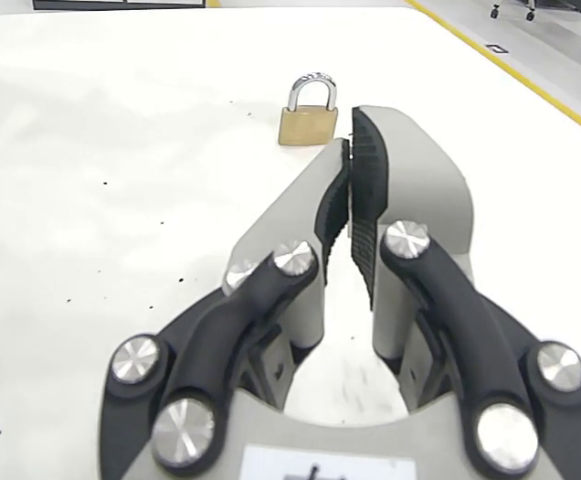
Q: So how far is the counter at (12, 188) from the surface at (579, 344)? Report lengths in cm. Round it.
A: 37
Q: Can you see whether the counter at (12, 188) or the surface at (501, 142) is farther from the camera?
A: surface at (501, 142)
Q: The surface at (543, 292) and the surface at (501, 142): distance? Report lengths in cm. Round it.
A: 17
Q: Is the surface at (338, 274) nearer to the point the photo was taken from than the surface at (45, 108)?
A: yes
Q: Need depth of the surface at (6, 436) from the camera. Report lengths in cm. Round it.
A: 21
